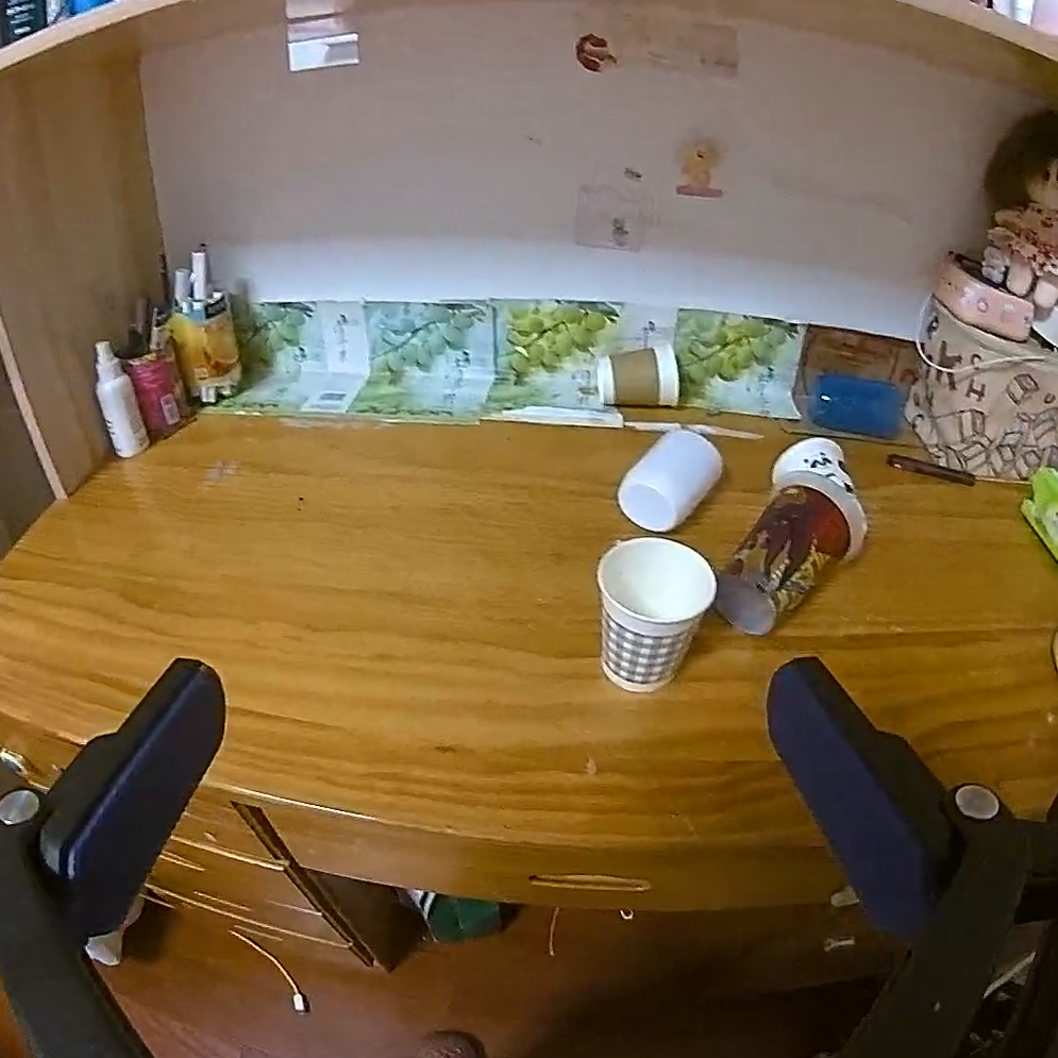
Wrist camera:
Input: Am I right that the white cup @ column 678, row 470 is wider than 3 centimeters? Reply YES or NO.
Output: YES
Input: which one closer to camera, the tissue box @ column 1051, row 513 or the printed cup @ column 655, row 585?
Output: printed cup
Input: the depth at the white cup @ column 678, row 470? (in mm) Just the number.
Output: 528
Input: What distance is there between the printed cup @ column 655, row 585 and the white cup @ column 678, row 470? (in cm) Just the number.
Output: 15.9
